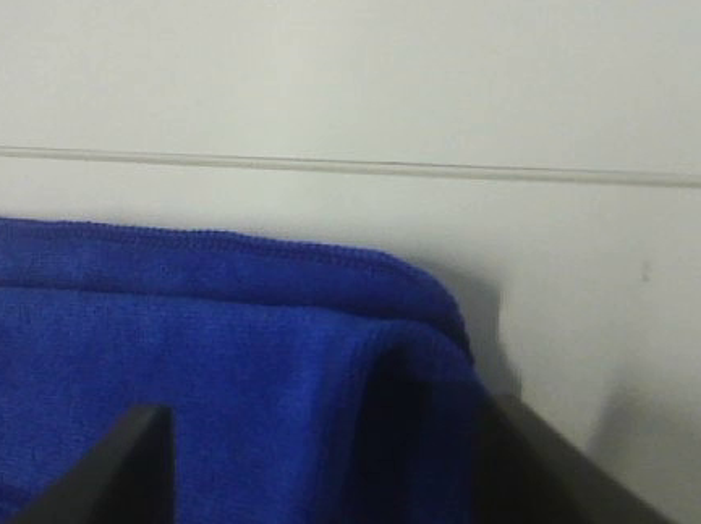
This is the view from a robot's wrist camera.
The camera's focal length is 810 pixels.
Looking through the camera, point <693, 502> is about 14 cm away.
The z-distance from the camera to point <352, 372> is 15 cm.
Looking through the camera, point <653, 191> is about 16 cm away.
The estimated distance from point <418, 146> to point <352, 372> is 6 cm.
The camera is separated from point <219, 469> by 16 cm.
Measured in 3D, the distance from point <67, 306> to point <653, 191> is 13 cm.
